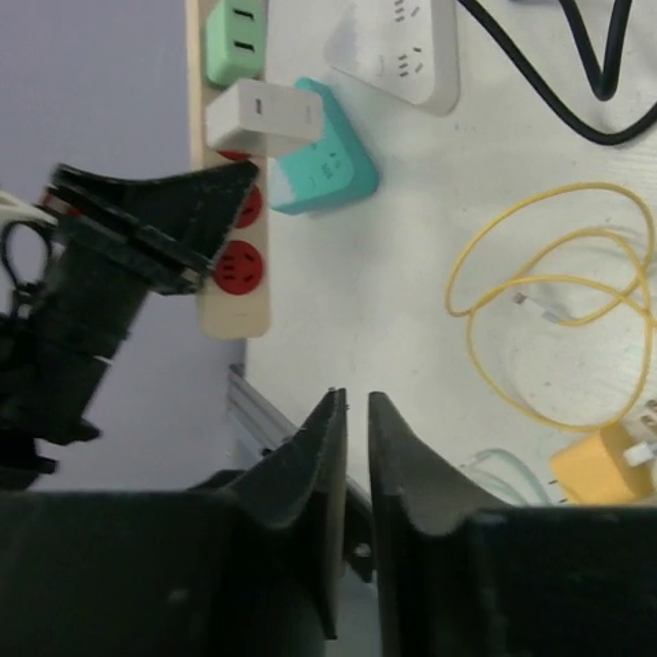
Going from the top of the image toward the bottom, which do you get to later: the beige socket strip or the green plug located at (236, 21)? The beige socket strip
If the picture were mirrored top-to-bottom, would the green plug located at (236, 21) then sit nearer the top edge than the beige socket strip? No
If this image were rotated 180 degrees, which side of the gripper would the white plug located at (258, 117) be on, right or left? Right
